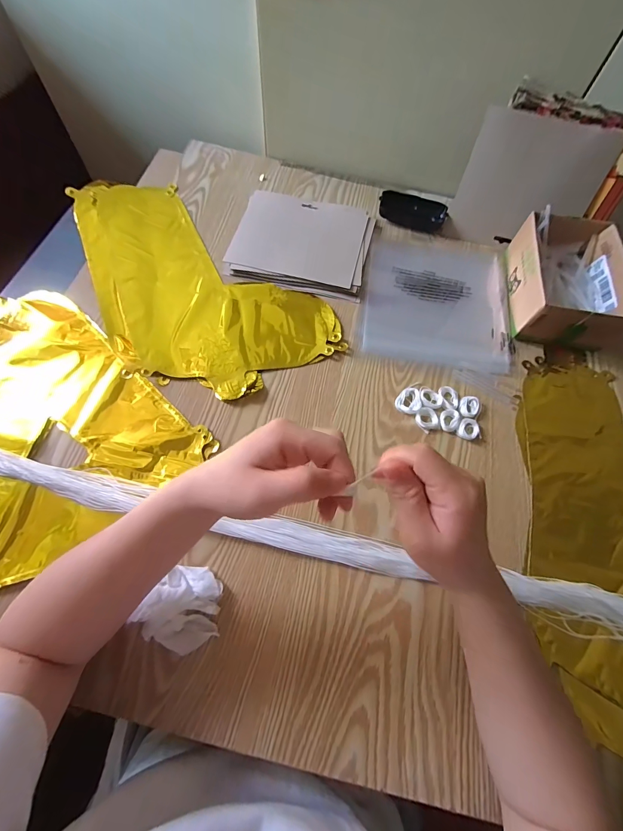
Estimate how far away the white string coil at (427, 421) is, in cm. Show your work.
Edges: (427, 407), (427, 432)
Actual size ≈ 3.2 cm
Size in the image = 432 - 407 = 25 px
Focal length ≈ 350 px
Depth = focal length · actual size / size in the image = 350 · 3.2 / 25 = 44.8 cm
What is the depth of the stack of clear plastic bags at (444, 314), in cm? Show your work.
Edges: (362, 309), (507, 309)
Actual size ≈ 21.9 cm
Size in the image = 507 - 362 = 145 px
Depth = focal length · actual size / size in the image = 350 · 21.9 / 145 = 52.9 cm
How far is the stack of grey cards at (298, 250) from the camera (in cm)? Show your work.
Edges: (236, 230), (366, 257)
Actual size ≈ 20.5 cm
Size in the image = √((366 - 236)² + (257 - 230)²) = 133 px
Depth = focal length · actual size / size in the image = 350 · 20.5 / 133 = 53.9 cm
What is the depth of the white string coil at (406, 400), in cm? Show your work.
Edges: (409, 386), (409, 415)
Actual size ≈ 3.6 cm
Size in the image = 415 - 386 = 29 px
Depth = focal length · actual size / size in the image = 350 · 3.6 / 29 = 43.4 cm
